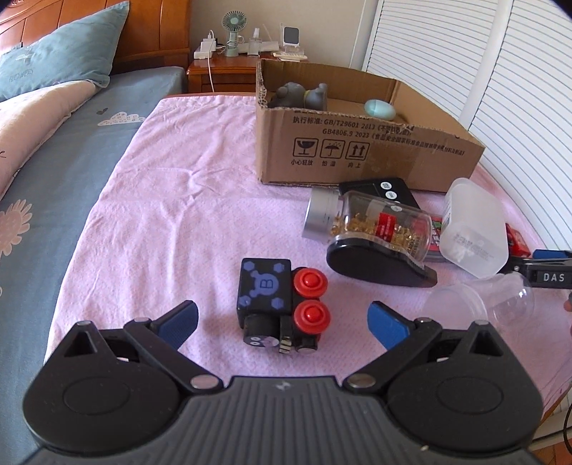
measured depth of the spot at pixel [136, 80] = 68 cm.
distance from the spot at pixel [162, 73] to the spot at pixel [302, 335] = 96 cm.
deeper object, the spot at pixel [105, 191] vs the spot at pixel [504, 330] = The spot at pixel [105, 191].
